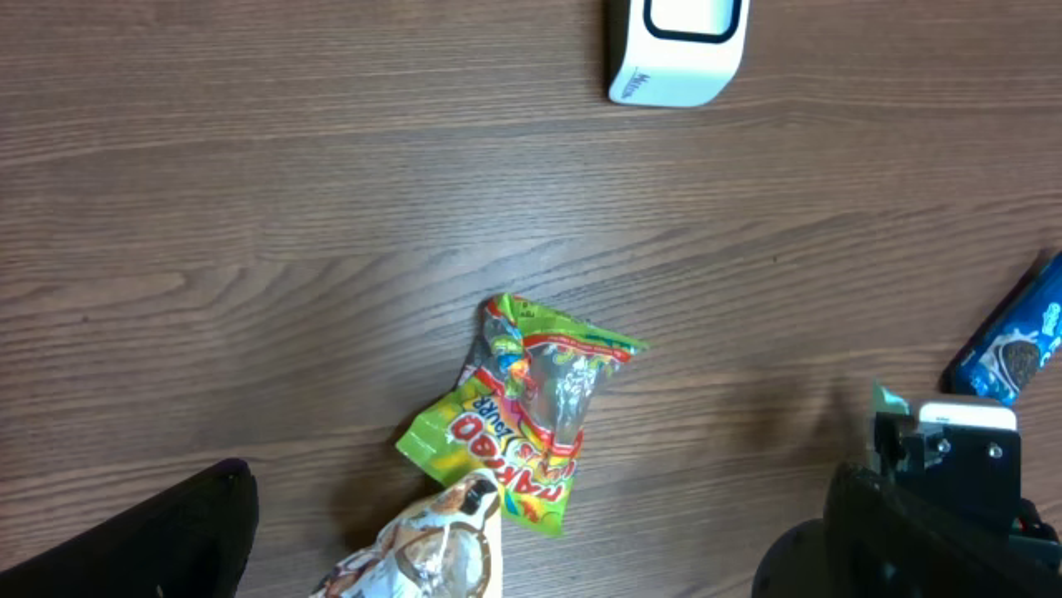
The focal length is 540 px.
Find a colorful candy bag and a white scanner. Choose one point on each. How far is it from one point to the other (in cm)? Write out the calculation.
Colorful candy bag: pixel (503, 424), depth: about 36.8 cm
White scanner: pixel (676, 39), depth: about 37.3 cm
Gap in the image plane: about 29.2 cm
Depth gap = 37.3 - 36.8 = 0.5 cm
Distance = sqrt(gap in the image plane^2 + depth gap^2) = sqrt(29.2^2 + 0.5^2) = 29.2 cm
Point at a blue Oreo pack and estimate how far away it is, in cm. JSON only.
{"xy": [1008, 356], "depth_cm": 46.8}
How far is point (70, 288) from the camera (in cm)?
35.5
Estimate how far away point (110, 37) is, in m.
0.37
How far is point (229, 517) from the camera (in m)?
0.09
